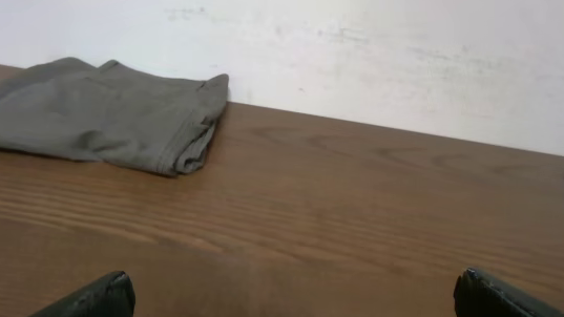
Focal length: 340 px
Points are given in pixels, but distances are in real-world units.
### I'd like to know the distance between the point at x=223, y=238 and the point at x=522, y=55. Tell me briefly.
Somewhere around 55.6 centimetres.

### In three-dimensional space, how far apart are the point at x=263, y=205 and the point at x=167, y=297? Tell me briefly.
Just about 14.6 centimetres.

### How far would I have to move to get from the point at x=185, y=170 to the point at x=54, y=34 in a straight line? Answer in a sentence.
It comes to 37.5 centimetres.

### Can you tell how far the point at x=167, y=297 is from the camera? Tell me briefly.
26.9 centimetres.

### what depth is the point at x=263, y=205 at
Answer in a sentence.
I'd estimate 38.4 centimetres.

